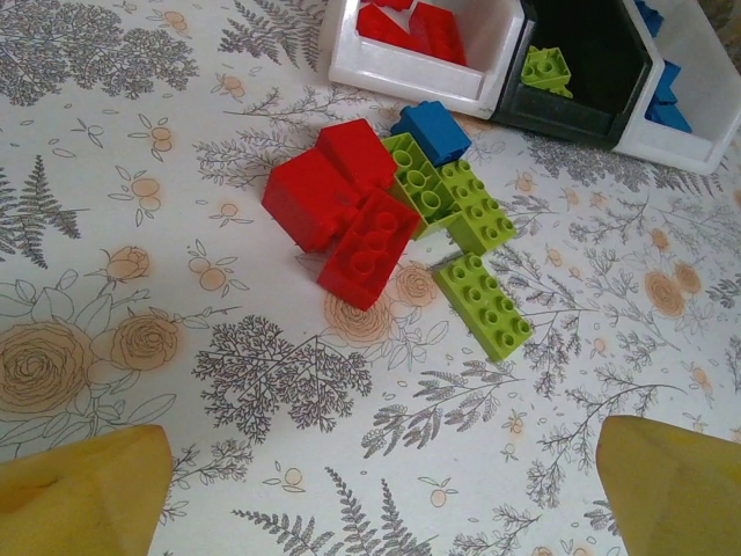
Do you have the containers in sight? Yes
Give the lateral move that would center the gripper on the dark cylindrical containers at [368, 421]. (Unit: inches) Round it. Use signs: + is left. Not found
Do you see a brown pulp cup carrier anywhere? No
